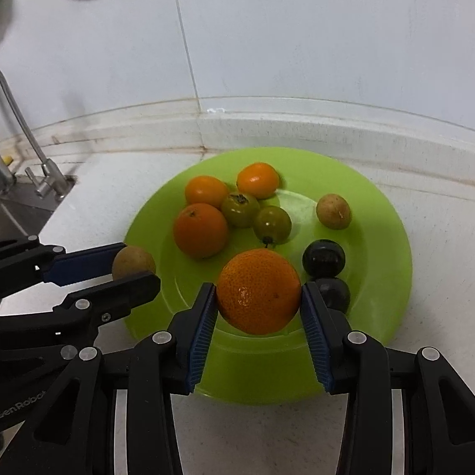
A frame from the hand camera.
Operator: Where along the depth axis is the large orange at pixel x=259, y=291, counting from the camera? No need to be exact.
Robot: ~10 cm
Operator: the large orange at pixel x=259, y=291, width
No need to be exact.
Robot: ~4 cm
